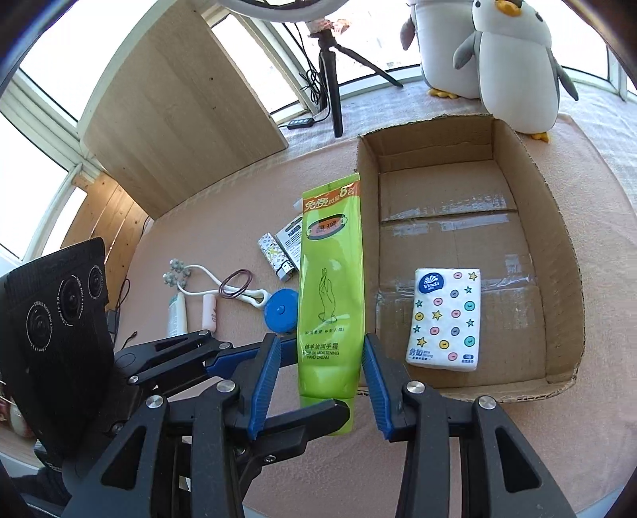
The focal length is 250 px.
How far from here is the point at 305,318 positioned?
5.11 inches

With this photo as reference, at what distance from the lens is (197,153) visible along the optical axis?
45.0 centimetres

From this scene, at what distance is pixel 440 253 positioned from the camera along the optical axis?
20.9 centimetres

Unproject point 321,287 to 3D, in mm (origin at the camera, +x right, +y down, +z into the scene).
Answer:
(1, 6, 132)

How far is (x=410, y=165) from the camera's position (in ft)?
0.848

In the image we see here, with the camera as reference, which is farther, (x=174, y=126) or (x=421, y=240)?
(x=174, y=126)

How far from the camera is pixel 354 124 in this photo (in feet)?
1.200

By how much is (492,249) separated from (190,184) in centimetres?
63.1

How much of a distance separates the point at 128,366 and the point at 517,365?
273 mm

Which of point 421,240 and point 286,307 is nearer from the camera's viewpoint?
point 421,240

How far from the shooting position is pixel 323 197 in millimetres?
154

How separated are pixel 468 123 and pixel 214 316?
0.393 metres

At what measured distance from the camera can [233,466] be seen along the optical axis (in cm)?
4.9

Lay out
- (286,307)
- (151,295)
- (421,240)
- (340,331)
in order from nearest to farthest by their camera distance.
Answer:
(340,331) < (421,240) < (286,307) < (151,295)

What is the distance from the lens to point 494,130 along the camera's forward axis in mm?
179

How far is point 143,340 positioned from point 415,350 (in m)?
0.516

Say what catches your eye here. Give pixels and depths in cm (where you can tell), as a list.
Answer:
- green hand-cream tube (331,259): 13.4 cm
- spotted tissue pack (446,319): 15.5 cm
- open cardboard box (557,259)

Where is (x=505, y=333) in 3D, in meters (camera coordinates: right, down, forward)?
(0.150, 0.046, 0.153)
